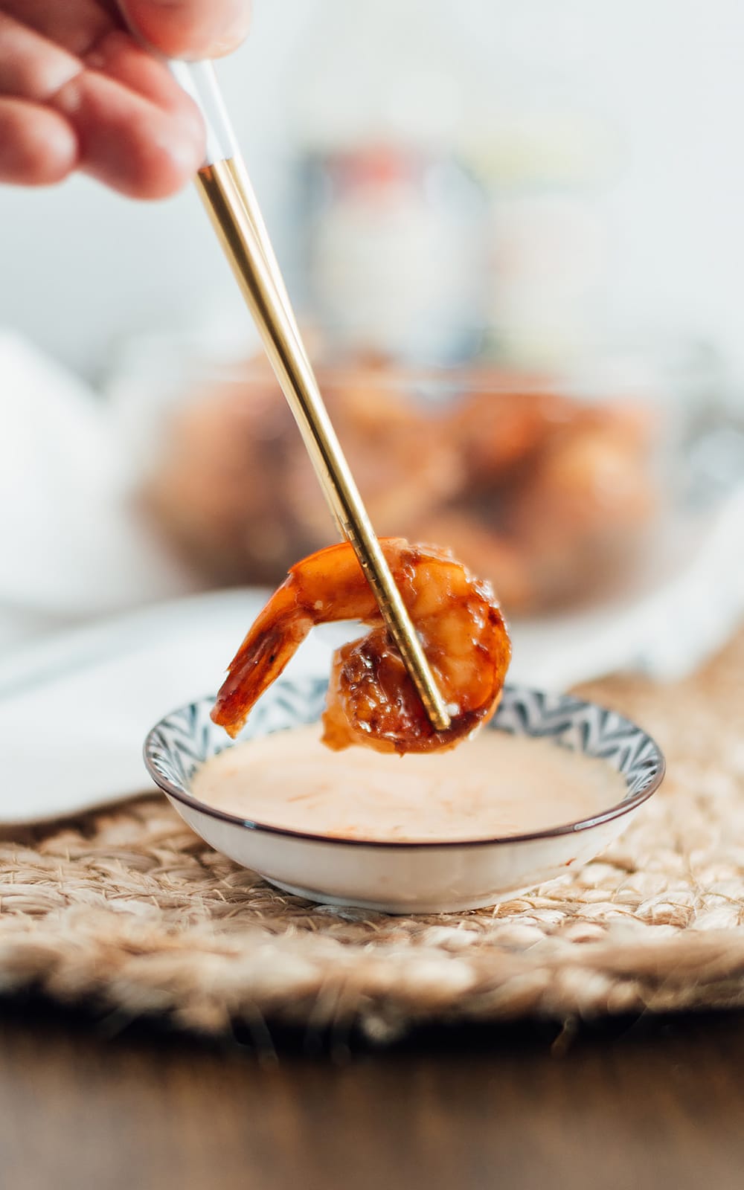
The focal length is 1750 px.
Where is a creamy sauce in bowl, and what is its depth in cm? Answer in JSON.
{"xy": [408, 788], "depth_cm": 34.8}
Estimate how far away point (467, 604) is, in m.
0.33
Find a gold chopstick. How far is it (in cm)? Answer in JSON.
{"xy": [293, 366], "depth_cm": 29.7}
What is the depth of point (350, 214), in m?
0.69
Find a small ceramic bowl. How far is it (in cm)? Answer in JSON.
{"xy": [405, 860], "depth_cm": 30.1}
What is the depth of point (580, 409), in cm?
50.6
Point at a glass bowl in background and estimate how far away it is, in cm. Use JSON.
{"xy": [424, 470], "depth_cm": 49.6}
